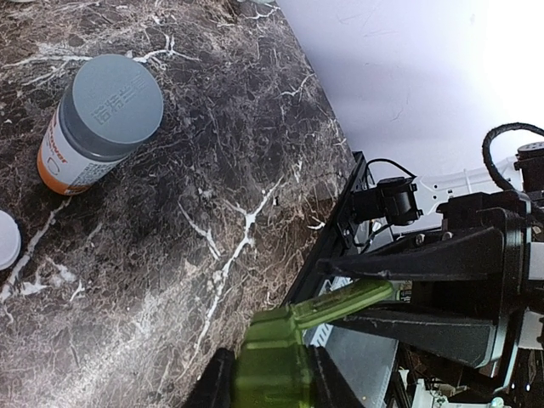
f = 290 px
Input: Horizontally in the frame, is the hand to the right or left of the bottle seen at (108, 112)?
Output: right
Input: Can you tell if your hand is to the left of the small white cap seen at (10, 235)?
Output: nope
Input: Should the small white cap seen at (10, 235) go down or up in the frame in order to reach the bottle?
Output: up
